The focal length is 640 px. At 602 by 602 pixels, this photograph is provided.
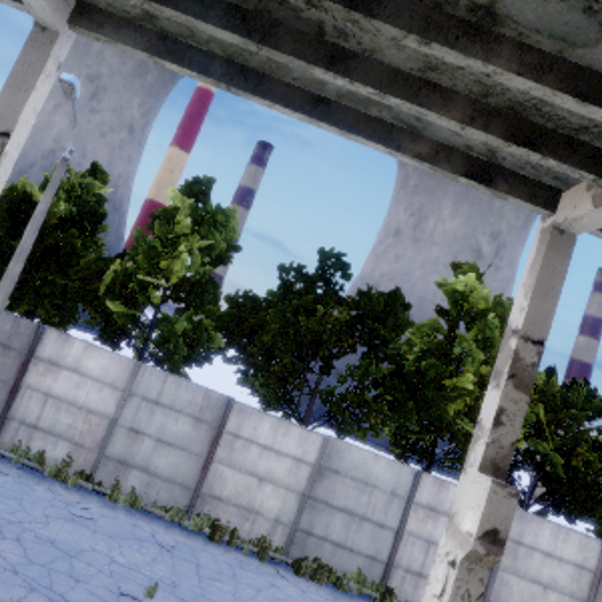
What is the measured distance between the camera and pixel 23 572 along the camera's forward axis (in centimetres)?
1214

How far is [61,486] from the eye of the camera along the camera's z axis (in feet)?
58.7

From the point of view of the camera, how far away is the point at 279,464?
64.1 ft

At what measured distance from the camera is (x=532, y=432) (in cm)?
2440

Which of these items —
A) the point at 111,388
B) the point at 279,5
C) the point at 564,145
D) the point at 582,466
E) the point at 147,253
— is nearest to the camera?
the point at 279,5

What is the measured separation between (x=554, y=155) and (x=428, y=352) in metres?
18.2

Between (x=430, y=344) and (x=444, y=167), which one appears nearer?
(x=444, y=167)

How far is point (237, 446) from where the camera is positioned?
63.8 ft

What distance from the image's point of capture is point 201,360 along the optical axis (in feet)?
74.0

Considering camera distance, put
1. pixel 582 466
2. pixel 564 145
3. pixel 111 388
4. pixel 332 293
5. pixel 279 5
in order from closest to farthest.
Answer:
pixel 279 5 → pixel 564 145 → pixel 111 388 → pixel 332 293 → pixel 582 466

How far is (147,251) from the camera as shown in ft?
70.4

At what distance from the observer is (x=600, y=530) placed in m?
25.6

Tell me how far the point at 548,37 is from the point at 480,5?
588 millimetres

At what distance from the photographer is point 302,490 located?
19.6 metres

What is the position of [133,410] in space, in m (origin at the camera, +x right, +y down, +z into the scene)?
(-5.01, 3.14, 19.31)

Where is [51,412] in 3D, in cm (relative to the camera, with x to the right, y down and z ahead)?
(-738, 317, 1904)

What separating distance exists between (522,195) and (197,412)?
47.2 feet

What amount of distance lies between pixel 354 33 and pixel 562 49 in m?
1.75

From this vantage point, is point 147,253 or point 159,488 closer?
point 159,488

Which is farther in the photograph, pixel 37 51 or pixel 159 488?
pixel 159 488

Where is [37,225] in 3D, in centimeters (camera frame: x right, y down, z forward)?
(-773, -227, 1836)

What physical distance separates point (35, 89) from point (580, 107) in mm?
5301

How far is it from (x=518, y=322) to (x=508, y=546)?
51.0 ft
